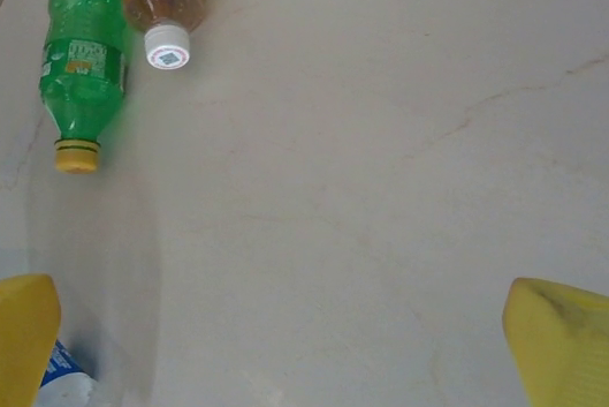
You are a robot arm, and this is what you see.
Down or up — which way should the gripper shift in the frame to approach the blue-white label? Answer: down
Which direction should the gripper move sideways to give the blue-white label a wide berth? Answer: right
Say left or right: where is the gripper relative to the green bottle in the picture? Answer: right
